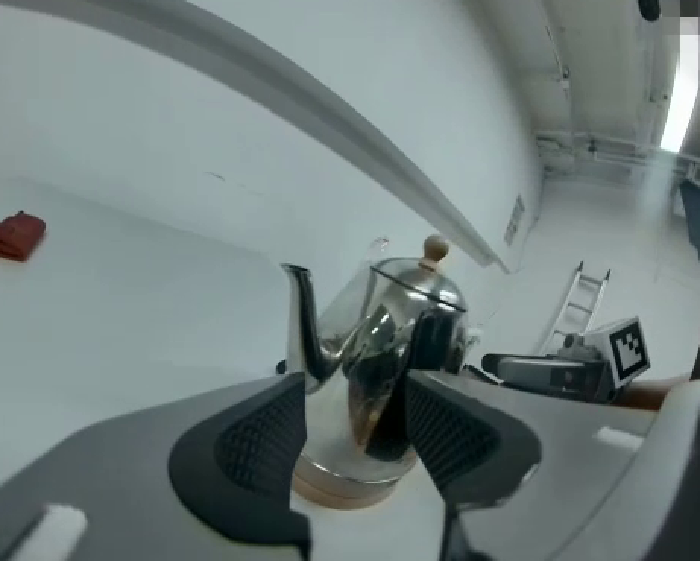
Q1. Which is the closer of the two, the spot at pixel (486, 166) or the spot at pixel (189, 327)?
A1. spot at pixel (189, 327)

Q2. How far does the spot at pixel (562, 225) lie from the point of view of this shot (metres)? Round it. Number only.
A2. 2.3

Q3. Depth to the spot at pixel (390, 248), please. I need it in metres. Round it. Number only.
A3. 1.4

